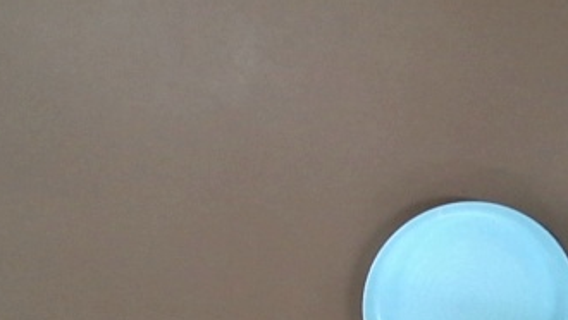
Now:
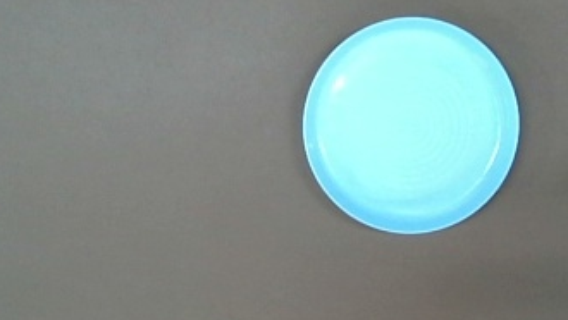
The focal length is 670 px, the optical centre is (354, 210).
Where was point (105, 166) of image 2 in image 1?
[159, 258]
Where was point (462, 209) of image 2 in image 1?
out of view
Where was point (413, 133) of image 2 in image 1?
[470, 311]
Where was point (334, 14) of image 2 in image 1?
[425, 177]
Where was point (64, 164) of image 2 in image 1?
[119, 245]
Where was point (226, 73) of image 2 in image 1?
[304, 203]
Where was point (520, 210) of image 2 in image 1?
out of view
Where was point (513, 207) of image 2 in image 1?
out of view
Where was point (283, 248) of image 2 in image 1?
out of view
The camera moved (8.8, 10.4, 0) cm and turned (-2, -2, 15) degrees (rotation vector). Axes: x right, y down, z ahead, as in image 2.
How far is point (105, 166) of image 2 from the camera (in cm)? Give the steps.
Same point in image 1: (159, 258)
Lens distortion: small
Without the rotation = (159, 258) rotated by (2, 2, -15) degrees = (200, 280)
Disparity in y = 280 − 166 = 114 px
Pixels from centre = 280 − 210 = 70 px
Depth = (focal length × move down − pixels from centre × move ahead) / disparity = (670 × 10.4 − 70 × 0) / 114 = (6968 − 0) / 114 = 6968 / 114 = 61.1 cm
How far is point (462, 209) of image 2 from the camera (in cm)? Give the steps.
Same point in image 1: out of view, so can't triangulate
Depth ≈ 59.1 cm
